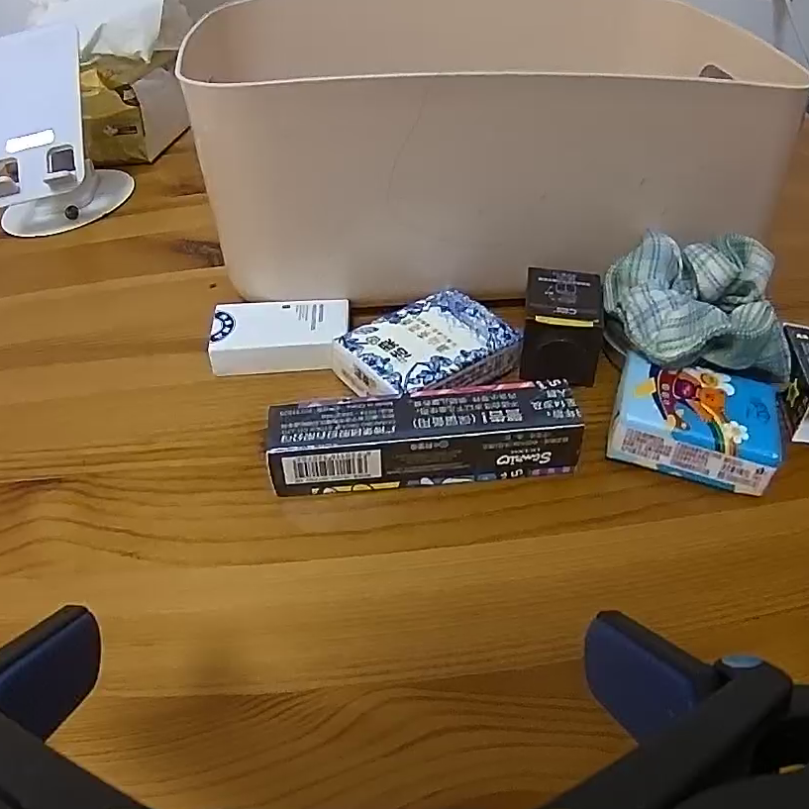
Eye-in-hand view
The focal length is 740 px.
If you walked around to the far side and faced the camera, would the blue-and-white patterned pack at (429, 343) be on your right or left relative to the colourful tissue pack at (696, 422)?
right
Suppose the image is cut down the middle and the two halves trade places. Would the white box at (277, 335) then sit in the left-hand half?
no
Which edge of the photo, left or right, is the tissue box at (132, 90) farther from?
right
